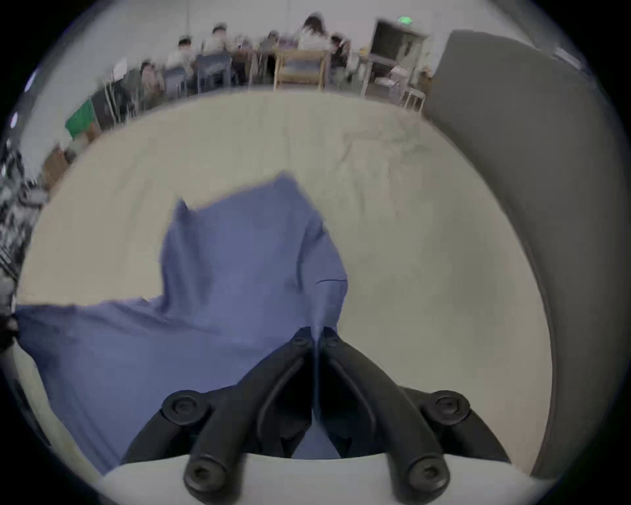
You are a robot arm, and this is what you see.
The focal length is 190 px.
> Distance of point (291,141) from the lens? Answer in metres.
Its depth is about 0.332 metres.
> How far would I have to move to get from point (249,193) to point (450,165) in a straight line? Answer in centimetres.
Straight line: 47.0 centimetres.
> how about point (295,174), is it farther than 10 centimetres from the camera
yes
